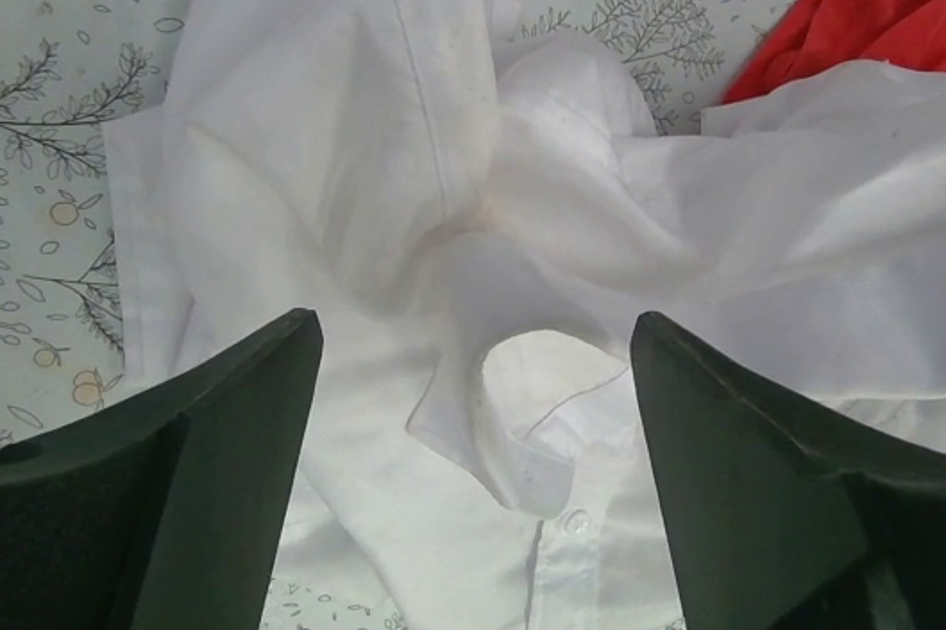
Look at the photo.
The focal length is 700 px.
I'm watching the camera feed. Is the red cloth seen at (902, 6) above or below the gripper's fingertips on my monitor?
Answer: above
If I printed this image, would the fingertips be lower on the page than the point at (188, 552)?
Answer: no
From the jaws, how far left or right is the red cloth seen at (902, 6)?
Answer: right by 22.2cm
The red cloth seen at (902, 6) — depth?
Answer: roughly 36.4cm
